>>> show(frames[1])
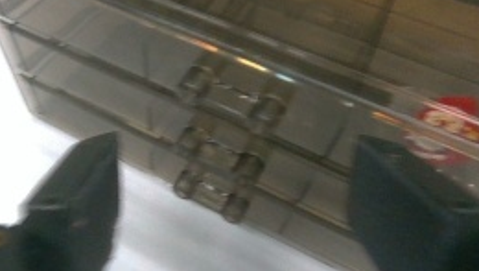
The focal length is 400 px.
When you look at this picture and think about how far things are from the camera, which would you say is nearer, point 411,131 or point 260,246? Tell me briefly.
Looks like point 411,131.
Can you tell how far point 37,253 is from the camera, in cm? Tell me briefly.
It's roughly 6.8 cm from the lens.
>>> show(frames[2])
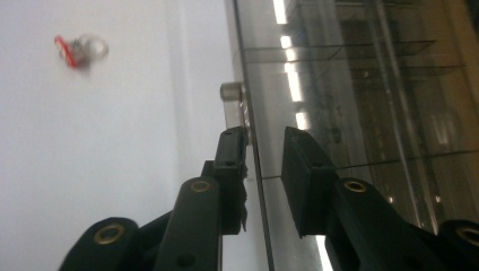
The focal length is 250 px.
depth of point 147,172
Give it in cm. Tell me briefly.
That's 19.9 cm.
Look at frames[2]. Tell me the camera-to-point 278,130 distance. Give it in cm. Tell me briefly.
Roughly 20.8 cm from the viewpoint.
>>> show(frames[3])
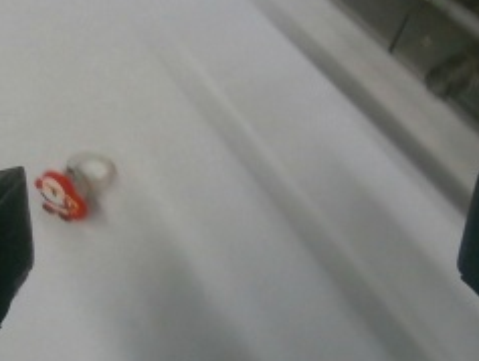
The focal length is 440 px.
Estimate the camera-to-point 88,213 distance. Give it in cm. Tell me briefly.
Roughly 19.1 cm.
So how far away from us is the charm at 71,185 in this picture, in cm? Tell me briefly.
17.2 cm, roughly.
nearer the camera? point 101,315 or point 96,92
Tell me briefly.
I'd say point 101,315.
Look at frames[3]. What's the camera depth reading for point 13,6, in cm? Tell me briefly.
Somewhere near 24.3 cm.
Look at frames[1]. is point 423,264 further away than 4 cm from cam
yes
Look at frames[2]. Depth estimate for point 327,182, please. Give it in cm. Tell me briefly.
I'd estimate 7.6 cm.
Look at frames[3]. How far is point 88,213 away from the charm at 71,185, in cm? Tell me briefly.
Roughly 2.3 cm.
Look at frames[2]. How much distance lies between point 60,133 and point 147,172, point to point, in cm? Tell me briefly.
About 7.4 cm.
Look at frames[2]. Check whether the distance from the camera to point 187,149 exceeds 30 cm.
no
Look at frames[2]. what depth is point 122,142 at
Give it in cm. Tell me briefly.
It's 20.0 cm away.
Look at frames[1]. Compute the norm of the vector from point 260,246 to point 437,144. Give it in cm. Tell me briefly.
About 10.8 cm apart.
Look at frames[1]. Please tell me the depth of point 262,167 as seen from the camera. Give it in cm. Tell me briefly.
Point 262,167 sits about 15.9 cm away.
